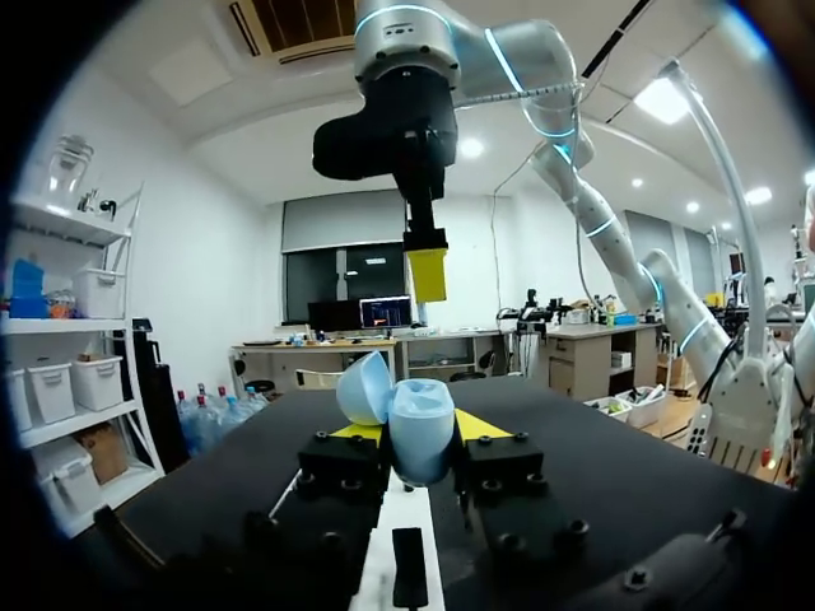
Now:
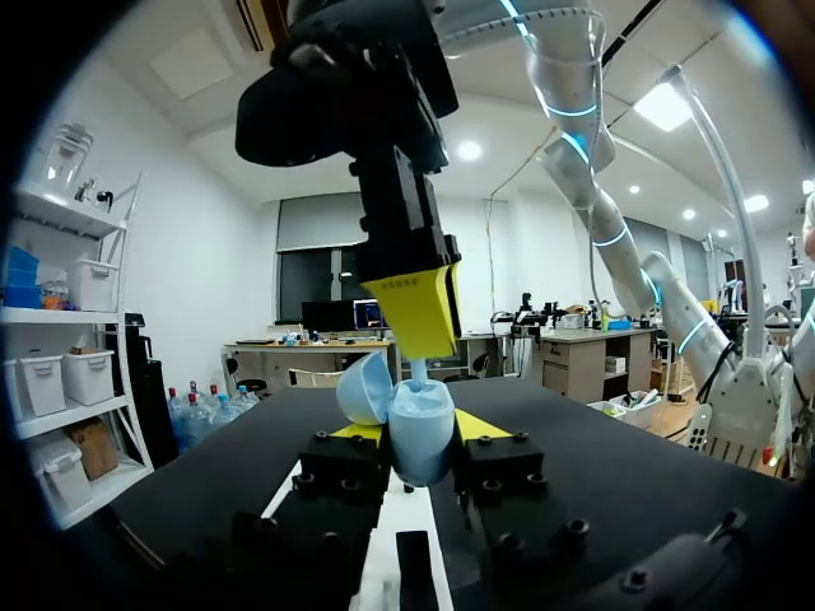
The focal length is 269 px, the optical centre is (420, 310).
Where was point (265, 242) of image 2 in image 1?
[270, 244]
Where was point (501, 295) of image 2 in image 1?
[506, 292]
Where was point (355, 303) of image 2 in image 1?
[361, 302]
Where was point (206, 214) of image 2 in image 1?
[210, 218]
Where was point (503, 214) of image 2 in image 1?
[507, 210]
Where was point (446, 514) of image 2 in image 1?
[444, 514]
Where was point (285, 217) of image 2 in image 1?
[289, 218]
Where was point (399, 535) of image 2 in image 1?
[395, 532]
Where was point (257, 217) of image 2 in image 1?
[262, 219]
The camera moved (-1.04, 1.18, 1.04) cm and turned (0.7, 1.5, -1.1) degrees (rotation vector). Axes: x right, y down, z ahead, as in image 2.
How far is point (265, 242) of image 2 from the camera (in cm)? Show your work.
In image 1: (270, 244)
Lens distortion: too large to triangulate
Depth by eye: about 288.5 cm
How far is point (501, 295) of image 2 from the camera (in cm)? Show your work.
In image 1: (506, 292)
Lens distortion: small
Without the rotation = (506, 292) rotated by (-0.7, -1.5, 1.1) degrees = (499, 297)
Shift in x = 499 - 501 = -2 px, too small to triangulate
Depth by eye: about 308.1 cm
